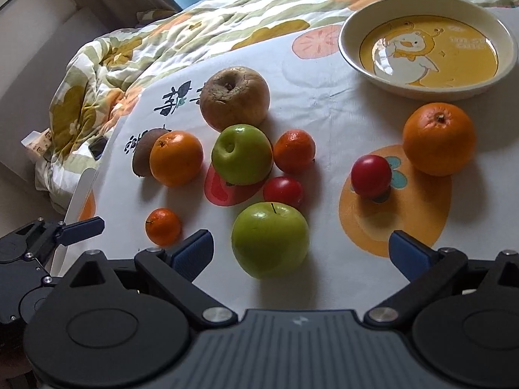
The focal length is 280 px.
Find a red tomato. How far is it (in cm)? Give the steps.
Position in the image: (371, 170)
Edge pixels: (371, 154), (371, 199)
Span in the image = 199 - 154 = 45 px
Actual span ~ 3.3 cm
Distance = focal length * actual span / span in the image = 280 * 3.3 / 45 = 20.5 cm
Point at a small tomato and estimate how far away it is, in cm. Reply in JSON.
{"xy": [283, 192], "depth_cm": 21.8}
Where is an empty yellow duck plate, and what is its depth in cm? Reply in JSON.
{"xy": [429, 47], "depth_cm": 27.7}
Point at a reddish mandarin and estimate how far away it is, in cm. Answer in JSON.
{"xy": [294, 150], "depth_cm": 22.8}
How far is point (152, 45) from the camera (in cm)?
103.9
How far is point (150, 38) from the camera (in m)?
1.052
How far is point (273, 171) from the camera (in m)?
0.258
